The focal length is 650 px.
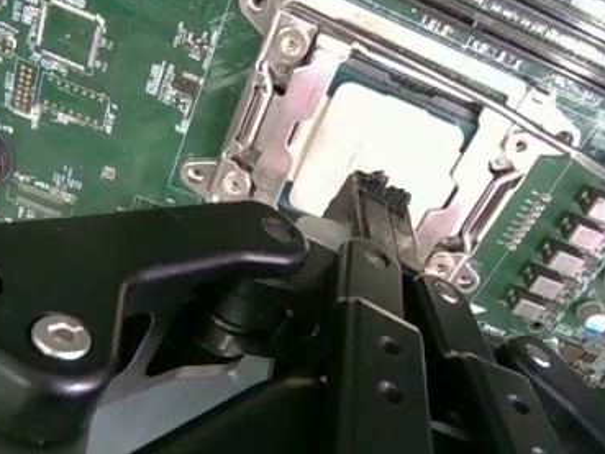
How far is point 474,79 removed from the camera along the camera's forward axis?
17.8 cm

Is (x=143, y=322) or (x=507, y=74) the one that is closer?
(x=143, y=322)

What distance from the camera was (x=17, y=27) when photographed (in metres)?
0.184

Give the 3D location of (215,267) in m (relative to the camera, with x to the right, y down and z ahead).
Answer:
(-0.014, 0.006, 0.102)

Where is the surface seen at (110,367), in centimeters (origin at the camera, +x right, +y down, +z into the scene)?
(-2.2, 1.6, 7.4)

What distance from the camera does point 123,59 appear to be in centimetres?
18.6

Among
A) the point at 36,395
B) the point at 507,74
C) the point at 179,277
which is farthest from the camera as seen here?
the point at 507,74

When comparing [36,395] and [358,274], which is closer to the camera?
[36,395]

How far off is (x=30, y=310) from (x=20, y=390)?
1.1 centimetres

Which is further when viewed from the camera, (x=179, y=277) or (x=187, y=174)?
(x=187, y=174)

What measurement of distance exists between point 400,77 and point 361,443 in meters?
0.125

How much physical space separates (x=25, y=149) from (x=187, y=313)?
0.390 feet

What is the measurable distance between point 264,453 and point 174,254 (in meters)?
0.034

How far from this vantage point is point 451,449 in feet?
0.297

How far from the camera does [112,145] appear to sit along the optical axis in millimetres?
200

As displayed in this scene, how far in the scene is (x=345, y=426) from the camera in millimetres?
75

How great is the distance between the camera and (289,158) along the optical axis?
0.188 m

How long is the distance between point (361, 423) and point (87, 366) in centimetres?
3.2

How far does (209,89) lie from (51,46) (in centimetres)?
4.5

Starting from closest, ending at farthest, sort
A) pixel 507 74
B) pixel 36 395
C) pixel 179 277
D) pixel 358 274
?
pixel 36 395, pixel 179 277, pixel 358 274, pixel 507 74

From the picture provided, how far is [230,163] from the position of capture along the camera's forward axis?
19.3 cm

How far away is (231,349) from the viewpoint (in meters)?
0.113

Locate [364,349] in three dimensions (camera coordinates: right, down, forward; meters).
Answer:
(0.009, 0.017, 0.091)
